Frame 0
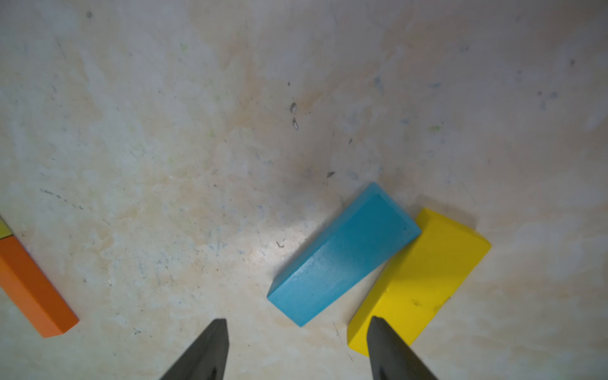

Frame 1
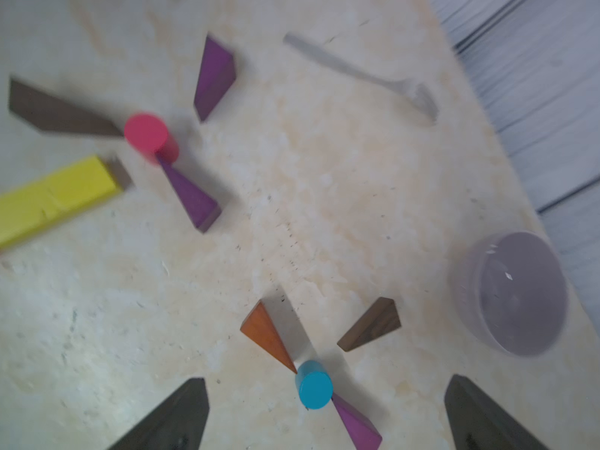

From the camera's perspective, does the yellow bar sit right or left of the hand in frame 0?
Right.
